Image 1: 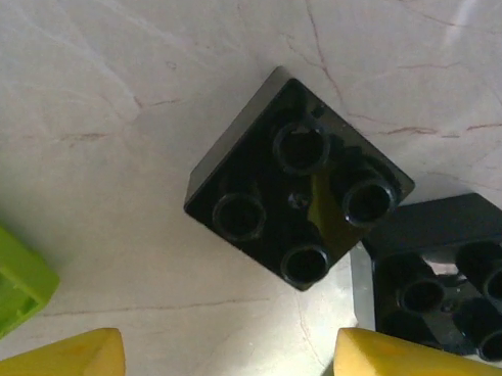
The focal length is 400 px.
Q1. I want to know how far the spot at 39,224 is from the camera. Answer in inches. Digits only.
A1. 3.7

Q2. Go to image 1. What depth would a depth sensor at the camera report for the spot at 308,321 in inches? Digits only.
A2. 4.4

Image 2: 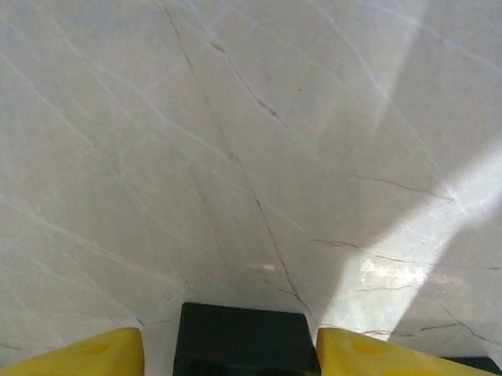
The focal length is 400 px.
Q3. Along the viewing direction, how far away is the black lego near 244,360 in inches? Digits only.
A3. 3.2

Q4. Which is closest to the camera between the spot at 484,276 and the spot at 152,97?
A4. spot at 152,97

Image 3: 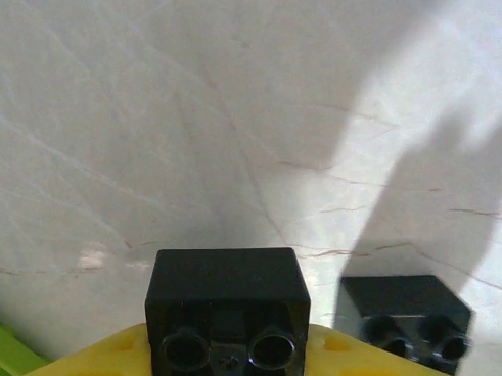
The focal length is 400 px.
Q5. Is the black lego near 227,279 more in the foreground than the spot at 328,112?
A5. yes

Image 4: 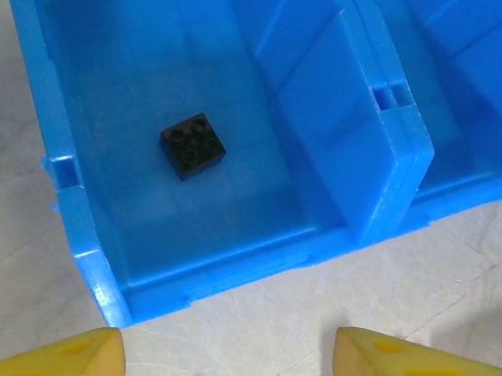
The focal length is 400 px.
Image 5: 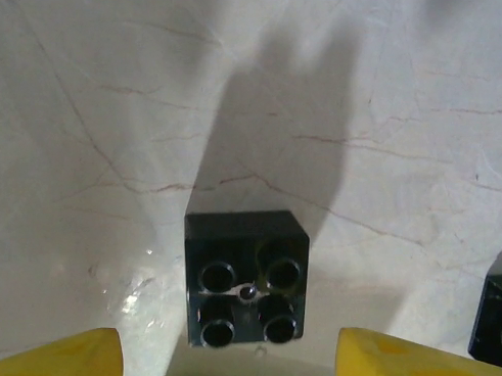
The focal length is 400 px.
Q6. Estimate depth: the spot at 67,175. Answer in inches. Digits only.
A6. 4.2

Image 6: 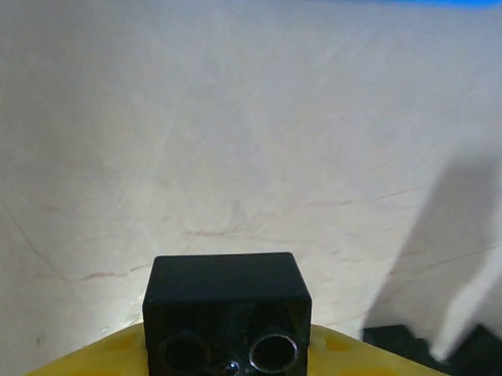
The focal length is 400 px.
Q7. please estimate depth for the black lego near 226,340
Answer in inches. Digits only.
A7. 3.1

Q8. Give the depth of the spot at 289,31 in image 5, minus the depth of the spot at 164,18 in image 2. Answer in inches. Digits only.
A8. 1.2

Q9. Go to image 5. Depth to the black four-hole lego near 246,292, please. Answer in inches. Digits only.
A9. 4.1

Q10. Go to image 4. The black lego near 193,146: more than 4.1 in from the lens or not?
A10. yes

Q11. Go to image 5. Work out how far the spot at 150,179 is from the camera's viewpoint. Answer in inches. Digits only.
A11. 4.3

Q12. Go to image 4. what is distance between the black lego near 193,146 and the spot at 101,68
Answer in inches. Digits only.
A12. 3.4

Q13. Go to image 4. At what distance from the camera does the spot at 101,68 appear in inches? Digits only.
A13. 10.7

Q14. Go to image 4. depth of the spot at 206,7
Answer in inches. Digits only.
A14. 11.9

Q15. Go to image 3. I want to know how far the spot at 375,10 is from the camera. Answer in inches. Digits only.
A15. 3.9

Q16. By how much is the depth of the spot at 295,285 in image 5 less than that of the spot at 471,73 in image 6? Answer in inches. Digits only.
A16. 1.8

